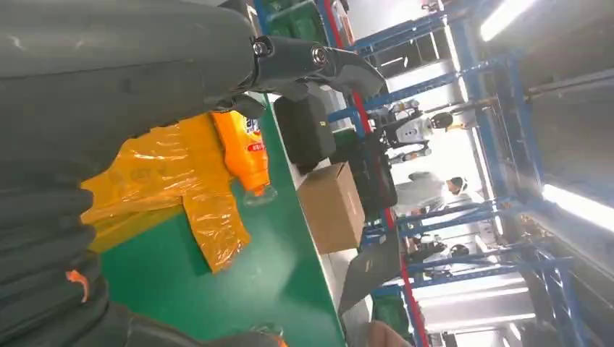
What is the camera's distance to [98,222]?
31.3 centimetres

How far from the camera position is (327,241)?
0.857 m

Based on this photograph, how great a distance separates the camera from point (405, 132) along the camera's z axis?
2536 mm

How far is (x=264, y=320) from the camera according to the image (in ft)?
1.762
